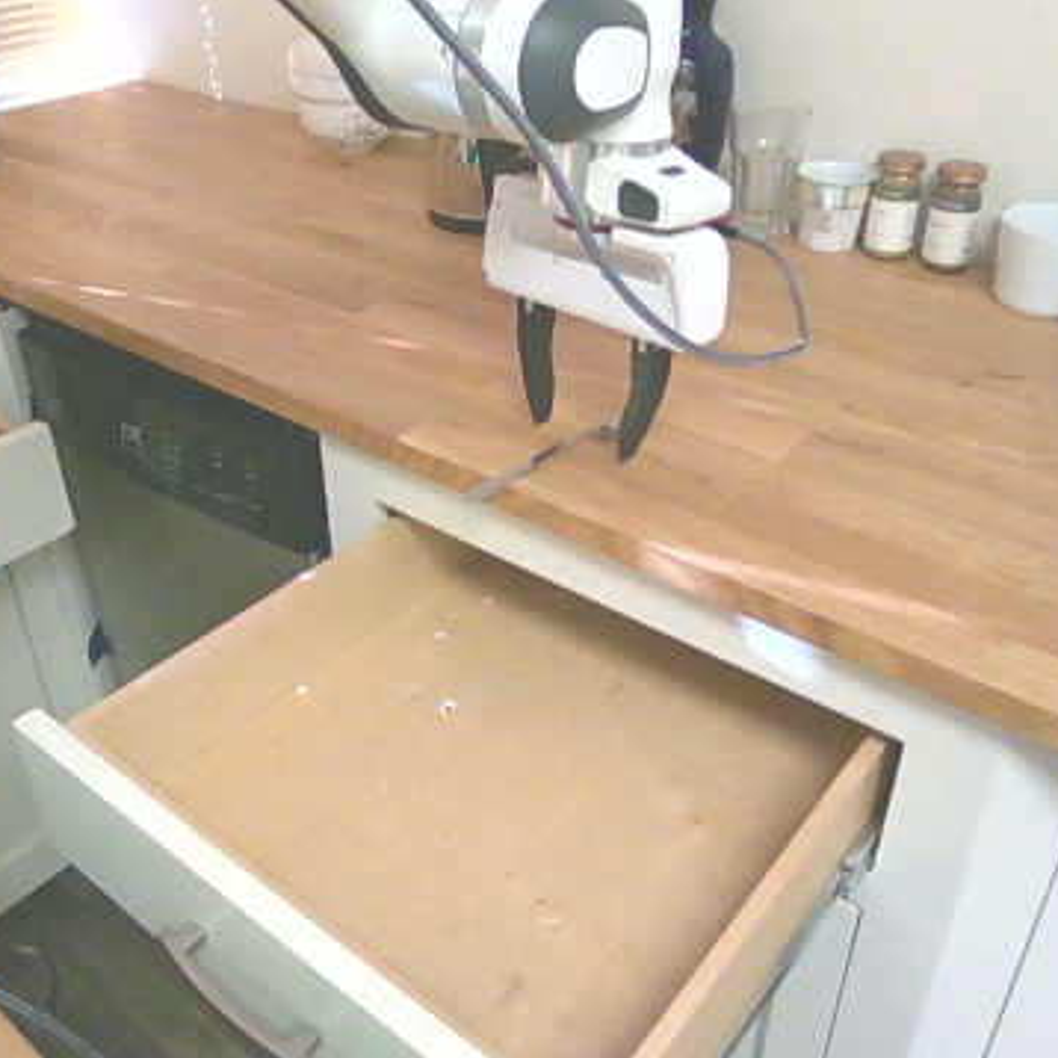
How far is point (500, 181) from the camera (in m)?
0.841
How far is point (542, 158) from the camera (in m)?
0.753
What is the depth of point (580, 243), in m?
0.784
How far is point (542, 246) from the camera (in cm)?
81.0
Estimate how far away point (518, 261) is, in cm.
83.1
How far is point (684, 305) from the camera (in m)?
0.726
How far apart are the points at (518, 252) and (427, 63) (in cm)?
19.1
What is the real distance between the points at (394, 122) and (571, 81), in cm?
13.9
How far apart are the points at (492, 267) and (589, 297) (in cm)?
9.8
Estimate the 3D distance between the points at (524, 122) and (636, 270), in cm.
14.7
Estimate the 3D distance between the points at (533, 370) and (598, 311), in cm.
9.3
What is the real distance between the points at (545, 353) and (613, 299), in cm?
9.3
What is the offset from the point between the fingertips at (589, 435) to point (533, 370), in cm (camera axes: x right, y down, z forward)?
-4.1, -4.9, 0.8
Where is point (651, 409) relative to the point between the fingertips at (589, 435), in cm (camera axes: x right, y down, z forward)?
3.9, -1.6, -5.0
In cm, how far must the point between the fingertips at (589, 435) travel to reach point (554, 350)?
6.9
